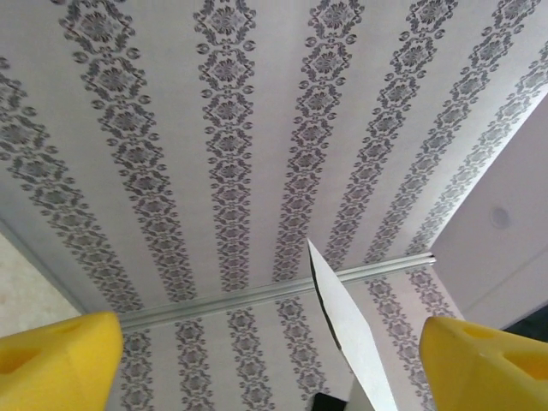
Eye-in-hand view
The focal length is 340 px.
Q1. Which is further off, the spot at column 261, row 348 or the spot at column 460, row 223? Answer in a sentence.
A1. Of the spot at column 261, row 348 and the spot at column 460, row 223, the more remote from the camera is the spot at column 460, row 223.

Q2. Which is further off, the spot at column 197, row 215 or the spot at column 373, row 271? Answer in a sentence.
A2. Of the spot at column 197, row 215 and the spot at column 373, row 271, the more remote from the camera is the spot at column 373, row 271.

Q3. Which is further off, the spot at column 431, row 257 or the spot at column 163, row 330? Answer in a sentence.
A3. Of the spot at column 431, row 257 and the spot at column 163, row 330, the more remote from the camera is the spot at column 431, row 257.

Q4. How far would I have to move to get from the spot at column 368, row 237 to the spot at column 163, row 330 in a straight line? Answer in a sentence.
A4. The distance separating the spot at column 368, row 237 and the spot at column 163, row 330 is roughly 0.580m.

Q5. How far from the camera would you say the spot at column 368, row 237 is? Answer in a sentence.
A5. The depth of the spot at column 368, row 237 is 0.872m.

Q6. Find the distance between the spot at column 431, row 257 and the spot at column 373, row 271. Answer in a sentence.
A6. The vector from the spot at column 431, row 257 to the spot at column 373, row 271 has a length of 0.197m.

